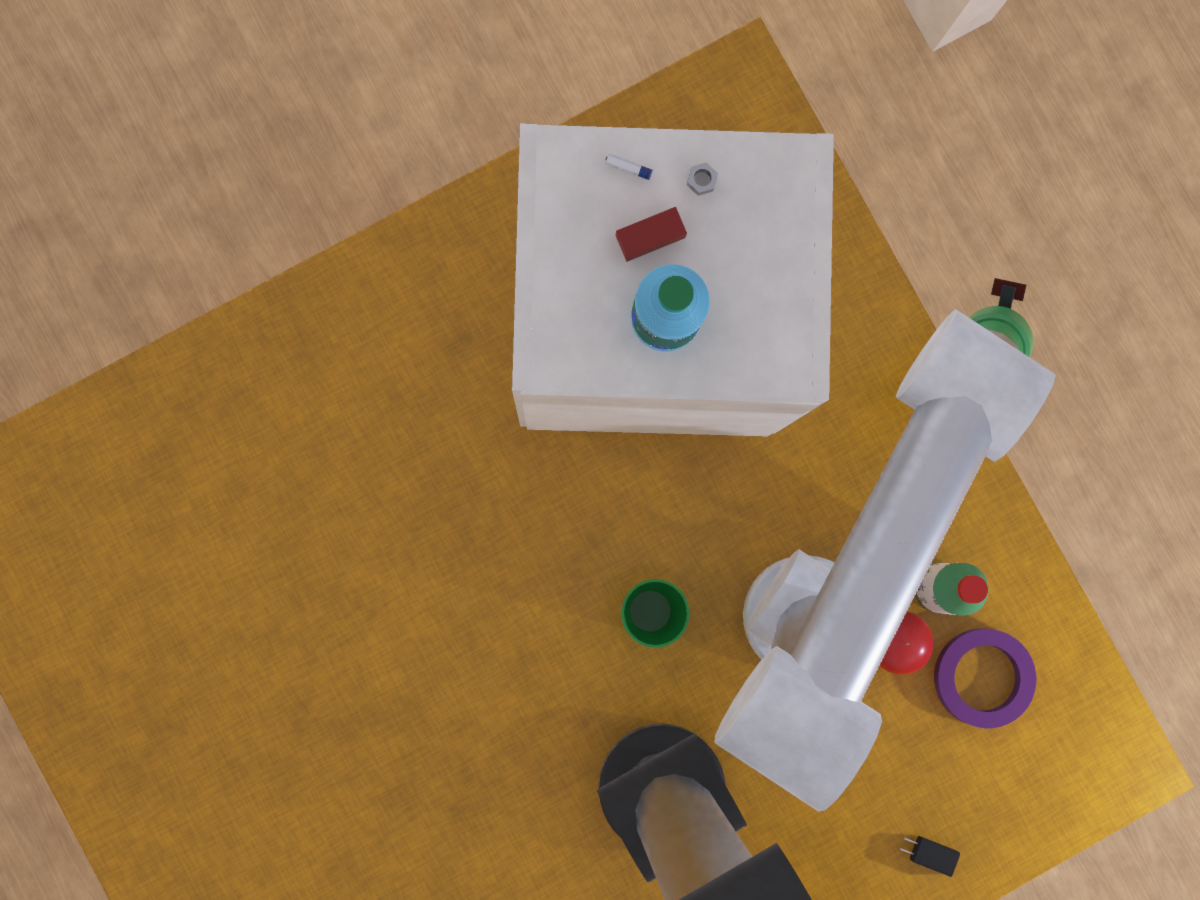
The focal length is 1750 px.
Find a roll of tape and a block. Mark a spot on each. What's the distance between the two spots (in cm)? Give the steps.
Roll of tape: pixel (1019, 690), depth ≈ 200.0 cm
Block: pixel (651, 234), depth ≈ 161.7 cm
Gap across the image ≈ 64.1 cm
Depth gap = 200.0 − 161.7 = 38.3 cm
Straight-line distance = √(gap across the image² + depth gap²) = √(64.1² + 38.3²) = 74.7 cm
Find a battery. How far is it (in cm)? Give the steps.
Pixel: (629, 166)
Opposite edges: (606, 158), (650, 175)
Span in pixels = √((650 − 606)² + (175 − 158)²) = 47 px
Actual span ≈ 4.4 cm
Depth = focal length × actual span / span in pixels = 1750 × 4.4 / 47 = 163.8 cm
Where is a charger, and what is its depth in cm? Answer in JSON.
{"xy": [934, 856], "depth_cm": 198.4}
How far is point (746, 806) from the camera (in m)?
2.006
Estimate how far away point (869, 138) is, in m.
2.822
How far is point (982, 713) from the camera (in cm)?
199.7
